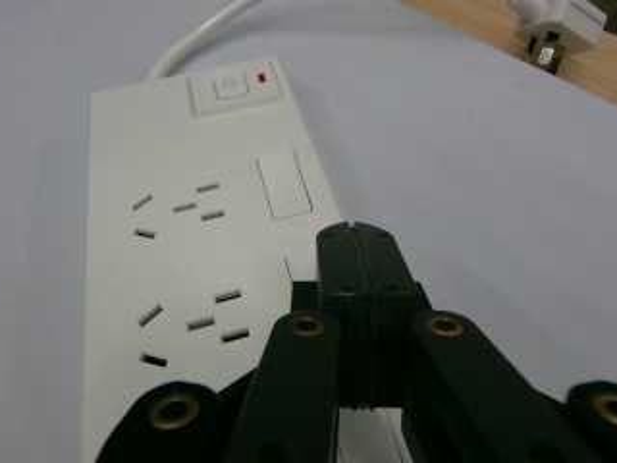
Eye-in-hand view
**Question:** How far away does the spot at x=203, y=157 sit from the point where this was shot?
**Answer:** approx. 158 millimeters

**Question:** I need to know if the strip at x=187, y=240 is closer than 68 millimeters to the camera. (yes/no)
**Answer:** no

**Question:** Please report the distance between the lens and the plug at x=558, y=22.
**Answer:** approx. 217 millimeters

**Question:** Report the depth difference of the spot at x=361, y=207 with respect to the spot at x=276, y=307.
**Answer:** approx. 50 millimeters

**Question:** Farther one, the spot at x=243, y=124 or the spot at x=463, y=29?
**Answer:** the spot at x=463, y=29

